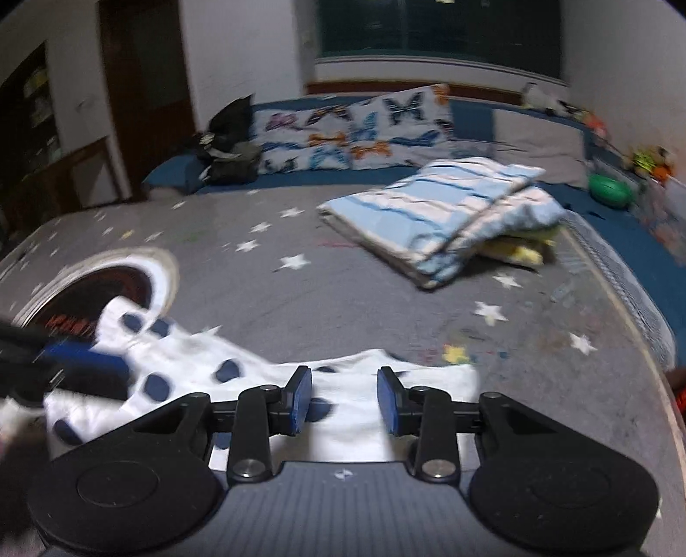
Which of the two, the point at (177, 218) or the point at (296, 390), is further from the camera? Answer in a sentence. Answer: The point at (177, 218) is the more distant one.
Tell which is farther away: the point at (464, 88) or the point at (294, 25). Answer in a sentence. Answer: The point at (464, 88) is further.
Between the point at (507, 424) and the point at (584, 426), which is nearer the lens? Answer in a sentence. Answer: The point at (507, 424) is closer.
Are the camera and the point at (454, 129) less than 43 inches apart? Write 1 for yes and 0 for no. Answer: 0
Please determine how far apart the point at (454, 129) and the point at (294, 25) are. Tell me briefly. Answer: 47.9 inches
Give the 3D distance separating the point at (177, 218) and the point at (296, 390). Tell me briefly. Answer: ~18.2 inches
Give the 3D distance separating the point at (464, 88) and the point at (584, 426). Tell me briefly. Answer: 94.5 inches
